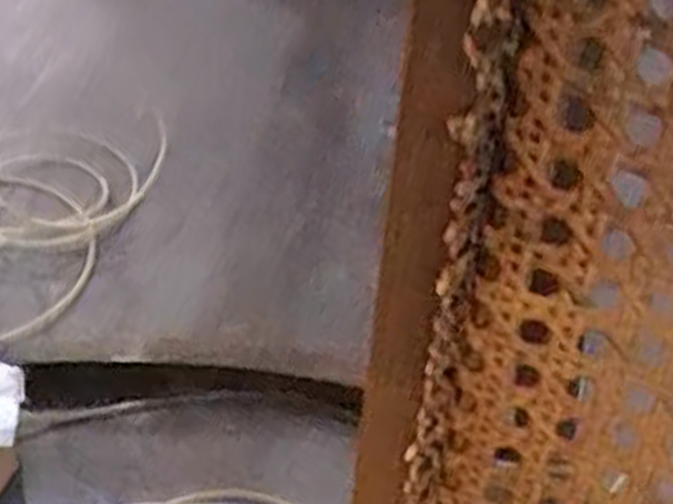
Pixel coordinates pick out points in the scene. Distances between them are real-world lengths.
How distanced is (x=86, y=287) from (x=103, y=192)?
25.2cm

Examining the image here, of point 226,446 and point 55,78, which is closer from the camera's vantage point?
point 226,446

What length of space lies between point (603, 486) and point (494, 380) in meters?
0.042

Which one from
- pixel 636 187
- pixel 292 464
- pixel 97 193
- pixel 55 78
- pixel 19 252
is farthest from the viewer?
pixel 55 78

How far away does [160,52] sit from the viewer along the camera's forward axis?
203.3 centimetres

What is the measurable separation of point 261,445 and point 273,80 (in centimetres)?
89.0

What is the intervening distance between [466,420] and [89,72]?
1928 millimetres

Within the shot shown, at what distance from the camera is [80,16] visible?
7.142ft

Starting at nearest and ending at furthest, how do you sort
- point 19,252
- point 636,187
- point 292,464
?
point 636,187
point 292,464
point 19,252

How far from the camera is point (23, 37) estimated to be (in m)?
2.203

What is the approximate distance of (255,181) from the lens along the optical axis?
6.070 feet

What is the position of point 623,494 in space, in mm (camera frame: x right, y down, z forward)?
(75, 63, 258)

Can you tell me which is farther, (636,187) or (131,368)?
(131,368)

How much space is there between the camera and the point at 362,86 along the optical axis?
5.709ft

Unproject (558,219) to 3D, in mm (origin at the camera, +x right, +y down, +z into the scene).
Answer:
(51, -7, 228)

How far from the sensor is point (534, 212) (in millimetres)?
230

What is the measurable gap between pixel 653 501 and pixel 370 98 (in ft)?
4.921

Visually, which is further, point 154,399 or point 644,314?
point 154,399

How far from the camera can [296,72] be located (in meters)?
1.865

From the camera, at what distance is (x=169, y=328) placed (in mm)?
1305

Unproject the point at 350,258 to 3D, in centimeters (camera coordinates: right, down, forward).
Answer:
(2.4, 1.1, 171.0)

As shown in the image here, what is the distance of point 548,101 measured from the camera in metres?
0.222

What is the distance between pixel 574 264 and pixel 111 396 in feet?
3.537
